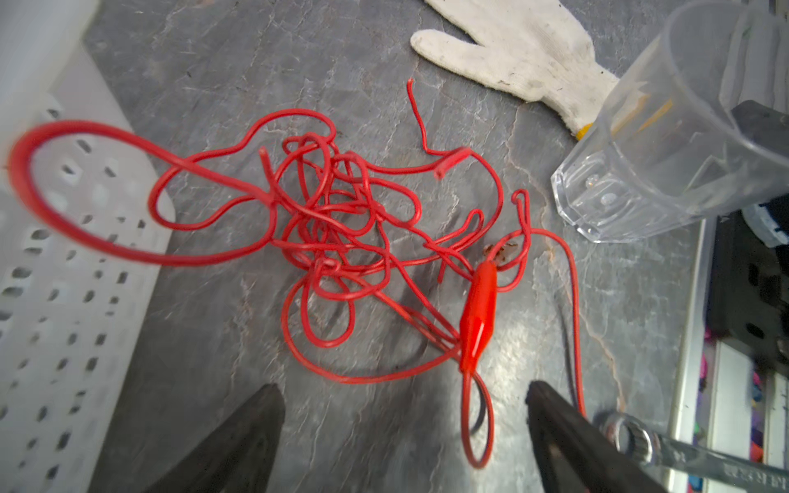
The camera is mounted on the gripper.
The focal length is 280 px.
Operator: Turning the picture 90 degrees anticlockwise into portrait, which half would hold the white perforated plastic basket @ (75, 296), the bottom or top?
Robot: bottom
Operator: If the camera pans steadily, which direction, right or left, keeps the white work glove @ (530, 57) in view the longest?
Robot: right
Operator: With col = 1 - int(2 * x / width), which index would the white work glove @ (530, 57) get, column 0 or column 1?
Robot: column 0
